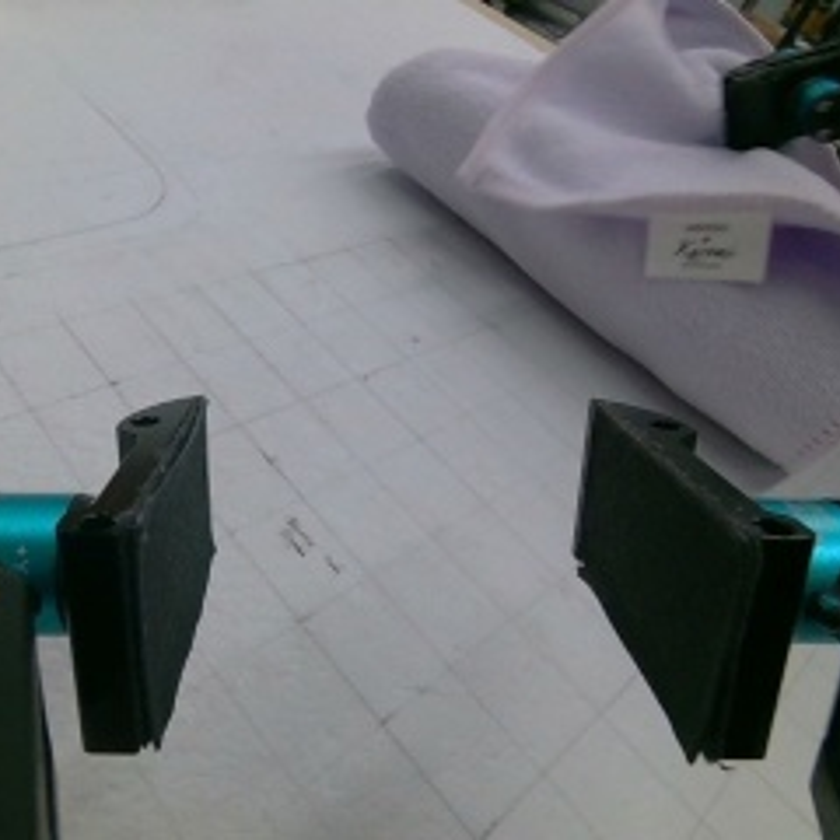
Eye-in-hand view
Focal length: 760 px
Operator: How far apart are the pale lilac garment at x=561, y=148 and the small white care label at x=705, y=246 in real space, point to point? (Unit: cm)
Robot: The actual distance between the pale lilac garment at x=561, y=148 and the small white care label at x=705, y=246 is close to 5.4 cm.
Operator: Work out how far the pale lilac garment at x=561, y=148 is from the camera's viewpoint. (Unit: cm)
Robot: From the viewpoint of this photo, the pale lilac garment at x=561, y=148 is 23.5 cm away.
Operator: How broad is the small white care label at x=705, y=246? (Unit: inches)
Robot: Width-wise, the small white care label at x=705, y=246 comes in at 0.7 in.
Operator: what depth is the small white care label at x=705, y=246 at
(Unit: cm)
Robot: Measured from the camera, the small white care label at x=705, y=246 is 20.9 cm away.
